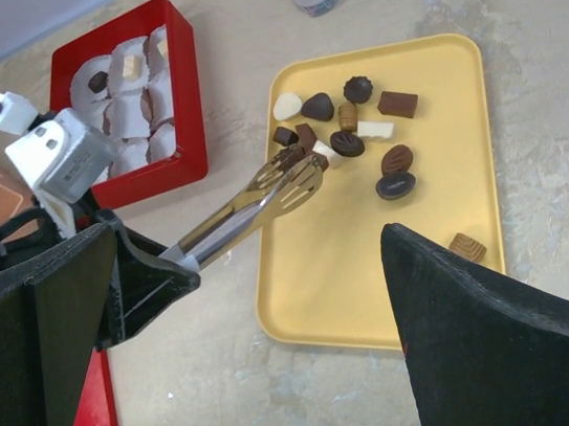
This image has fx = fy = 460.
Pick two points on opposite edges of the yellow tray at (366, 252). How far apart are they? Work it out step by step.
Real size ≈ 30.9 cm
Opposite edges: (356, 51), (387, 349)
Size in pixels = √((387 - 356)² + (349 - 51)²) = 300 px
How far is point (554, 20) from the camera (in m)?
0.429
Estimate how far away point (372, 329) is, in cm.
40.5
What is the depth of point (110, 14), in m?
0.733
